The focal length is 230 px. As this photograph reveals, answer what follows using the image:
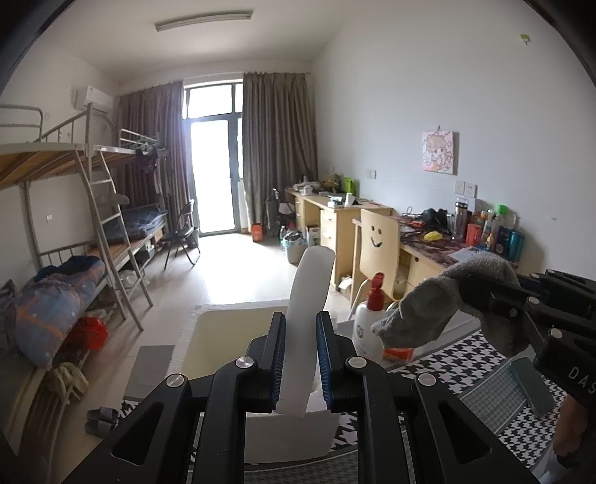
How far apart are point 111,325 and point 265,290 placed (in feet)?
4.818

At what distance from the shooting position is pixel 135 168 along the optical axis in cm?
269.4

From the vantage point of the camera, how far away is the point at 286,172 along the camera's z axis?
3432 mm

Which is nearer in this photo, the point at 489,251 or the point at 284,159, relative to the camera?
the point at 489,251

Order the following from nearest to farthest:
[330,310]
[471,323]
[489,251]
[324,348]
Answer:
[324,348] → [471,323] → [489,251] → [330,310]

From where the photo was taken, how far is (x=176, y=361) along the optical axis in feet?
0.651

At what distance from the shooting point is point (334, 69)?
2245mm

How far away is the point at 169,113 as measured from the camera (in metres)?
2.544

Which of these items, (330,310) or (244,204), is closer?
(330,310)

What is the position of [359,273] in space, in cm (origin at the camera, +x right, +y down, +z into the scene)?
(40.5, 9.3, 153.3)

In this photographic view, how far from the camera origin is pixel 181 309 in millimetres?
1737

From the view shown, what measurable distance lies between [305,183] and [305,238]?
817 mm

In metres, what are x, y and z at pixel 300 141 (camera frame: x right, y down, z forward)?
(0.008, -1.871, 3.294)

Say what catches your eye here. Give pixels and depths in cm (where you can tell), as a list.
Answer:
- grey cloth (443, 302): 12.0 cm
- red packet (399, 352)
- white foam strip (307, 309): 13.0 cm
- chair (376, 238): 117.7 cm
- open white foam box (224, 335): 29.3 cm
- houndstooth tablecloth (466, 357): 35.2 cm

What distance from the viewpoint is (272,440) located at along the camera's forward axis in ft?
0.579

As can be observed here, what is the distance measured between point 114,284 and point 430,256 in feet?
7.057

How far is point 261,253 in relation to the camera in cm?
283.9

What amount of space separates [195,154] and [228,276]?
2.191 metres
